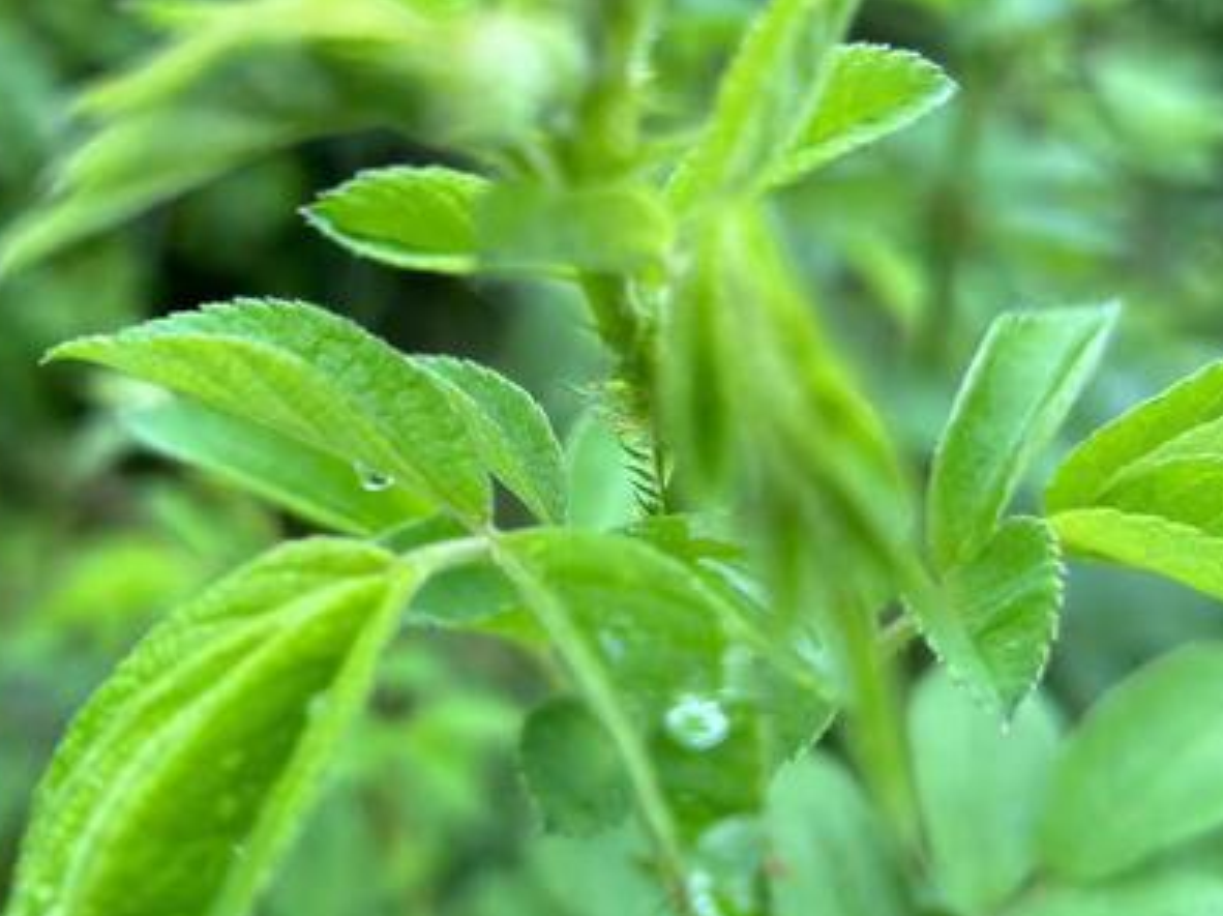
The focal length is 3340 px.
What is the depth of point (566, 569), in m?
0.205
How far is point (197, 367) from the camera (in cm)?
21.6
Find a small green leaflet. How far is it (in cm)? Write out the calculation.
Pixel: (308, 389)
Edge pixels: (66, 343), (485, 470)
Span in the image = sqrt((485 - 66)^2 + (470 - 343)^2) = 438 px
Real span ≈ 2.9 cm
Depth = focal length * real span / span in the image = 3340 * 2.9 / 438 = 22.1 cm
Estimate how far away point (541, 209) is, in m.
0.196
